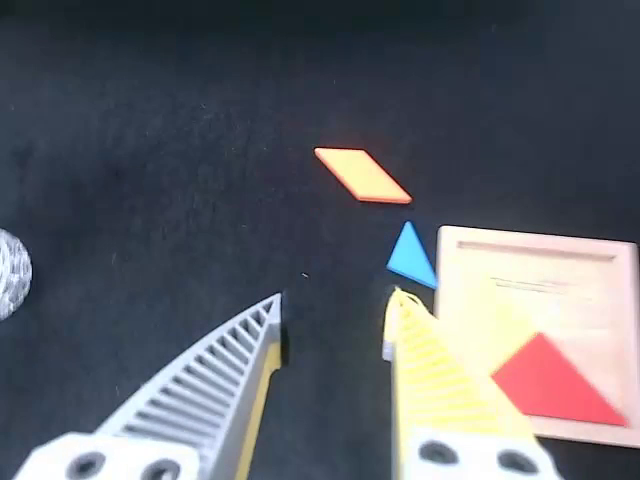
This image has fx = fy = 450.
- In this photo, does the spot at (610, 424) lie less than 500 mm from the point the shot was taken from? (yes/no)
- yes
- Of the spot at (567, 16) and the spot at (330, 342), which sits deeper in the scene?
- the spot at (567, 16)
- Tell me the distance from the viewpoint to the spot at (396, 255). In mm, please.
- 299 mm
